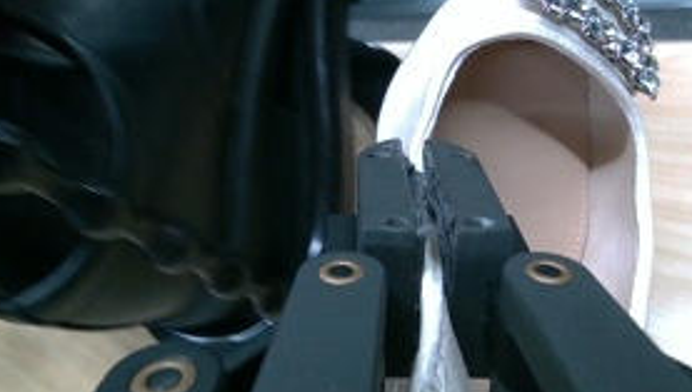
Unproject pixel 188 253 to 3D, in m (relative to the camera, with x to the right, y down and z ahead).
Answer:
(-0.049, 0.018, 0.172)

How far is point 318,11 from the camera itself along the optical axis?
0.211m

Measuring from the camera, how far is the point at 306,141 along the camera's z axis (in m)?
0.218

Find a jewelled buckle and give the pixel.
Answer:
(588, 1)

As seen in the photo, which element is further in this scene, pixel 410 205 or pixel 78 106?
pixel 78 106

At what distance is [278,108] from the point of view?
21.3 centimetres

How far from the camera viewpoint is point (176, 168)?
7.18 inches

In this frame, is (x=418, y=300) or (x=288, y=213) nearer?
(x=418, y=300)

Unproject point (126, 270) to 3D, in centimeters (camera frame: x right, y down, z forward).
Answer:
(-7.0, 2.4, 17.7)

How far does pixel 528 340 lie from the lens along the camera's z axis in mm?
65

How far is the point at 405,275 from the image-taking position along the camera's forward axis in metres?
0.082

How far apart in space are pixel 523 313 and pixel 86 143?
151 millimetres

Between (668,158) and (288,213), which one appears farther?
(668,158)

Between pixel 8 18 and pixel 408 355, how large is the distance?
0.159m

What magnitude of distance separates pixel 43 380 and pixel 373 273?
1.441 feet

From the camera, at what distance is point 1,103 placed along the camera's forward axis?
0.588 feet

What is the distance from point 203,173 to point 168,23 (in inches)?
2.04

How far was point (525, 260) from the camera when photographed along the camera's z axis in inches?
2.91
